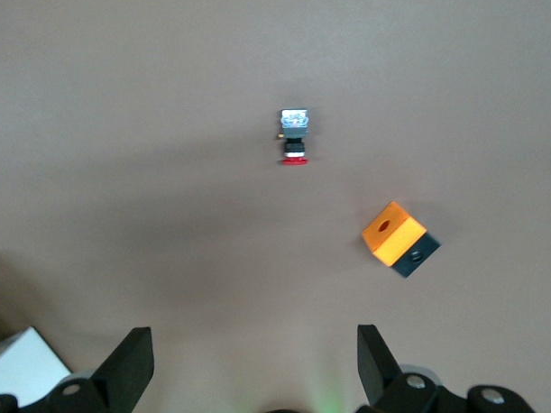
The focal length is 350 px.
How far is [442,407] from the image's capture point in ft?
0.32

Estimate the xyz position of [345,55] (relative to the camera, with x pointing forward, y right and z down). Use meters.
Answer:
(0.471, 0.096, -0.205)

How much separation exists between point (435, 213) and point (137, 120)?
469 mm

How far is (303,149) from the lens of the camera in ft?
1.60

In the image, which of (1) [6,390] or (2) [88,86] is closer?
(2) [88,86]

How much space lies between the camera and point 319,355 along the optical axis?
0.63m

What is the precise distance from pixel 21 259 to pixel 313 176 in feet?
1.61

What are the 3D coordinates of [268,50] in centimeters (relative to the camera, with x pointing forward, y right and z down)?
(46.9, -1.0, -21.0)

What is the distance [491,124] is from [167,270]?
54.4 cm

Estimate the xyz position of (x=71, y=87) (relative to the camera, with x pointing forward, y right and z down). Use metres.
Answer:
(0.484, -0.284, -0.167)

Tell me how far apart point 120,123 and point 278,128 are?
227mm

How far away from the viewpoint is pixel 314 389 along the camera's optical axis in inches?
25.80

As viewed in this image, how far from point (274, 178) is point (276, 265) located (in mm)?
147

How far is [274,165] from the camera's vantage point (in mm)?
519

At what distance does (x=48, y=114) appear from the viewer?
49.6 cm

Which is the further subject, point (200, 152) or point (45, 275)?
point (45, 275)

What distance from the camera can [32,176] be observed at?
1.721ft

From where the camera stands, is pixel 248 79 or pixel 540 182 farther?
pixel 540 182

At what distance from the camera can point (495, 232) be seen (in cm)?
55.3

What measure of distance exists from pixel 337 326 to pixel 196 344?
253mm

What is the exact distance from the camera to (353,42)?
0.47 metres
